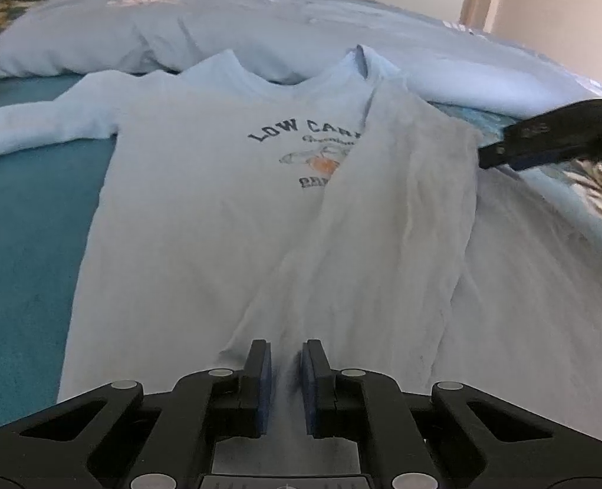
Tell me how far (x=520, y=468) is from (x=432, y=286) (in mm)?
155

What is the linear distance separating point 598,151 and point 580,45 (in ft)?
9.375

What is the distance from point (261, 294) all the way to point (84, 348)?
0.078 metres

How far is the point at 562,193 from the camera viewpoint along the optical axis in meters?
0.371

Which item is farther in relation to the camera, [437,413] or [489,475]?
[437,413]

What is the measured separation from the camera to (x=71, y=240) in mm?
202

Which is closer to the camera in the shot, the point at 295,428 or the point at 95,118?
the point at 295,428

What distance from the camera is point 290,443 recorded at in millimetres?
132

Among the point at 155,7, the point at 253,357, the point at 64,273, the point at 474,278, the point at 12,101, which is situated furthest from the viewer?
the point at 155,7

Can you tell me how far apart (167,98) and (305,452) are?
331mm

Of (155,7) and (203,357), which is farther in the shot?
(155,7)

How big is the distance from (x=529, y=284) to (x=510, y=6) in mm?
3654

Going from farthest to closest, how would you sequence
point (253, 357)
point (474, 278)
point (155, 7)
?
1. point (155, 7)
2. point (474, 278)
3. point (253, 357)

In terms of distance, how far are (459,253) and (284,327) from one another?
12.2 cm

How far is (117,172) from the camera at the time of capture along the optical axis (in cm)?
25.2

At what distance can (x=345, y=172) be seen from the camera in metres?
0.297

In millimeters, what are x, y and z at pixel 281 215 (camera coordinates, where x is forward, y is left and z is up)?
(246, 11, 16)

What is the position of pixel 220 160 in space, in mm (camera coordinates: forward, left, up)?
(292, 54, 57)

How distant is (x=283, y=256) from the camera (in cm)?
21.5

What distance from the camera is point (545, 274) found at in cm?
24.2

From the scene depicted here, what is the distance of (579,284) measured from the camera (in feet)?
0.783

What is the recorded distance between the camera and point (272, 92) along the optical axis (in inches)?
16.75

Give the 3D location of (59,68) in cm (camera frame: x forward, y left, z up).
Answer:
(40.9, 26.6, 19.8)
